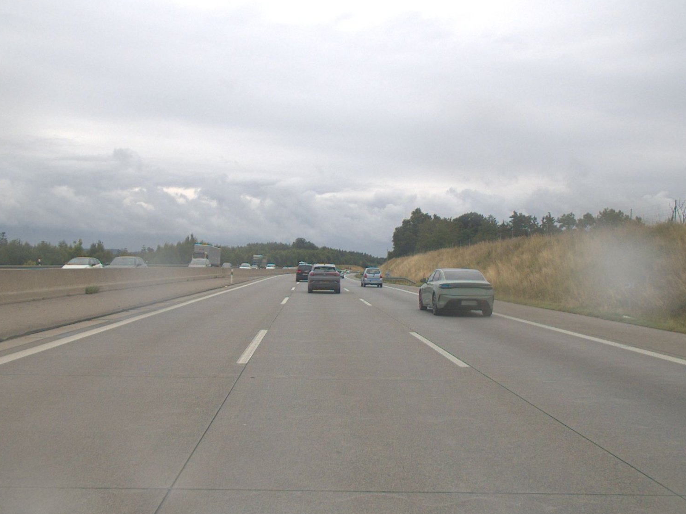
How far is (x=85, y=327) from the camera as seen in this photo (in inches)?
680

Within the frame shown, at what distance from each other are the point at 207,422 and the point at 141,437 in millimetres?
887

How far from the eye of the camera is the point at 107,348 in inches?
519

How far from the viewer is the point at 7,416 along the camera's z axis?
7.32 meters

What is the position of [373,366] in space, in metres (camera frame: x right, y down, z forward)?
(0.46, 1.59, 11.41)

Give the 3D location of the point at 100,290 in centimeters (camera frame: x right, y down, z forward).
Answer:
(-929, 122, 2820)

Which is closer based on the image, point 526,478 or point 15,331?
point 526,478

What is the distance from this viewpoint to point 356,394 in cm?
893

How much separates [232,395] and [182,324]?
1034cm

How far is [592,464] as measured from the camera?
5.89 m

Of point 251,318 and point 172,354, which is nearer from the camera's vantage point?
point 172,354

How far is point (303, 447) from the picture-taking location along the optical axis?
20.7ft

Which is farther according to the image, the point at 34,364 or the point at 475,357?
the point at 475,357

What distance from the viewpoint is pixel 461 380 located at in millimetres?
10200

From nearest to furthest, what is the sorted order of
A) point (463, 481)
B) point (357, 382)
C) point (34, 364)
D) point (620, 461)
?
1. point (463, 481)
2. point (620, 461)
3. point (357, 382)
4. point (34, 364)

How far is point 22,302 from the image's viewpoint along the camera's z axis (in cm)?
2072

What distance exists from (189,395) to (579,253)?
3893cm

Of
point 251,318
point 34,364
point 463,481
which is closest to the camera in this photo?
point 463,481

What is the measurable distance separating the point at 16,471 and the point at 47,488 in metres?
0.48

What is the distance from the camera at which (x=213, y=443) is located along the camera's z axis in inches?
250

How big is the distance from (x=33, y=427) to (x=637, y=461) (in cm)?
523

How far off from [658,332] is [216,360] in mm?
11810

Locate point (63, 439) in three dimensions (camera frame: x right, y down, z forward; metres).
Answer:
(-2.44, 1.51, 6.40)
